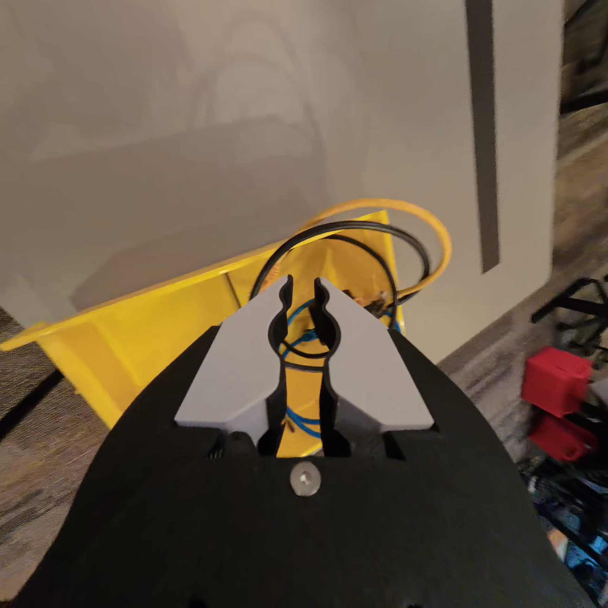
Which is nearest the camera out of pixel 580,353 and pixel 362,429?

Pixel 362,429

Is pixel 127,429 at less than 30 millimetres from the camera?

No

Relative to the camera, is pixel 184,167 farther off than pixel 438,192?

No

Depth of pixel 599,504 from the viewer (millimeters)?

Roughly 2530 millimetres

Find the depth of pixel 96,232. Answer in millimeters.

Roughly 229 millimetres

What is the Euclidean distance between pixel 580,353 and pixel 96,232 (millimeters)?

Roughly 3563 millimetres

